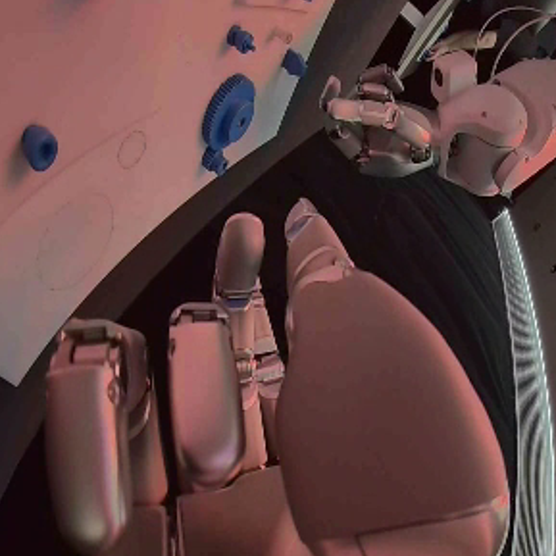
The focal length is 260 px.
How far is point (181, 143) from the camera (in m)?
0.181
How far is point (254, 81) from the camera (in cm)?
21.4
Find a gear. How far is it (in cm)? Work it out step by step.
Pixel: (229, 106)
Edges: (212, 148), (247, 78)
Size in the image = √((247 − 212)² + (148 − 78)²) = 78 px
Actual size ≈ 5.9 cm
Distance = focal length × actual size / size in the image = 260 × 5.9 / 78 = 19.7 cm
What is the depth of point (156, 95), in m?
0.125
